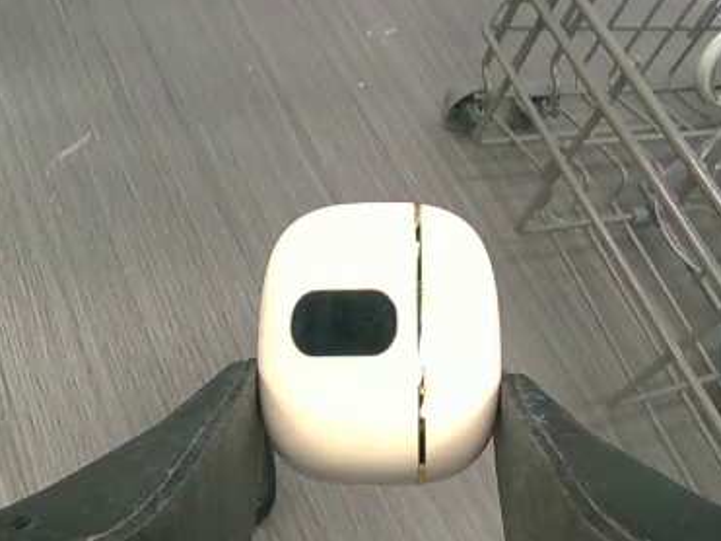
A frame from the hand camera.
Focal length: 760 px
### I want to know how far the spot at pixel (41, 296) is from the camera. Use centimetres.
35.4 centimetres

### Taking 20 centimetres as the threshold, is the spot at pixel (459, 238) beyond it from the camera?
No

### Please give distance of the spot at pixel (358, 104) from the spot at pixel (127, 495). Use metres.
0.428 metres

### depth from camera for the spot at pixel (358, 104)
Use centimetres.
49.0 centimetres

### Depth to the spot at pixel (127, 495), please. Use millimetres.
83 millimetres

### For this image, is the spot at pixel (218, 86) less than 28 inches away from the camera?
Yes

